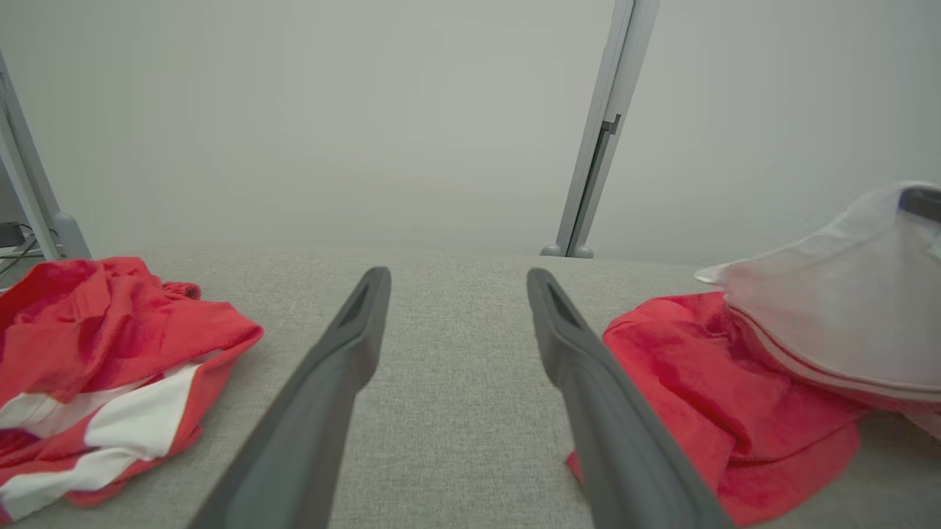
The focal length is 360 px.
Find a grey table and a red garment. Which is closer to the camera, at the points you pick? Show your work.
Grey table: at (456, 383), depth ≈ 24.0 cm
Red garment: at (706, 397), depth ≈ 19.8 cm
Depths: 19.8 < 24.0
Answer: red garment
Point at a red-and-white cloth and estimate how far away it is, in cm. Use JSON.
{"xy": [111, 367], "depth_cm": 18.1}
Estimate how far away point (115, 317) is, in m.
0.193
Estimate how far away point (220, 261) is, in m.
0.366
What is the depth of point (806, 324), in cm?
21.6
